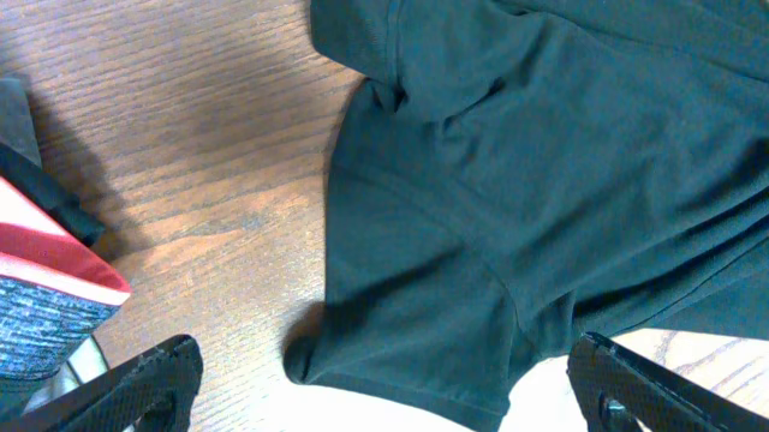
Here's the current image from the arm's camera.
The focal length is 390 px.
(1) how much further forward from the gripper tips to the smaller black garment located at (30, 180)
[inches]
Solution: approx. 4.0 in
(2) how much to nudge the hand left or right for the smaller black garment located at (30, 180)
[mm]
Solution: left 169 mm
